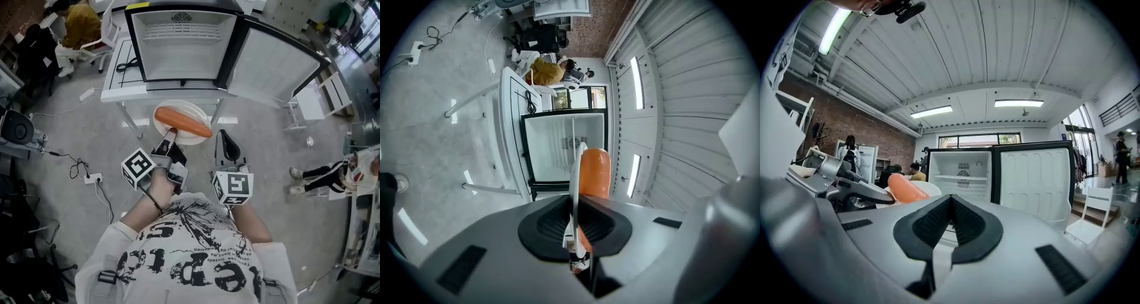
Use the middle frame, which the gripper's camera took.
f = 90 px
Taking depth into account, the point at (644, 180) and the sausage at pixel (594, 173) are 267.2 cm apart.
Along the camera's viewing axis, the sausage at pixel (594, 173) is 10.5 cm out.
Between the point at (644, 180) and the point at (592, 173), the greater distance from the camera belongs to the point at (644, 180).
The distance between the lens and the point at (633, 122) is 225.2 cm.
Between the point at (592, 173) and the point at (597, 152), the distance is 2.7 cm.
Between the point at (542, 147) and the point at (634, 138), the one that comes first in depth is the point at (542, 147).
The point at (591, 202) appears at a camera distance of 8.1 cm.
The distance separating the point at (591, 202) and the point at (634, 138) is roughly 290.0 cm.
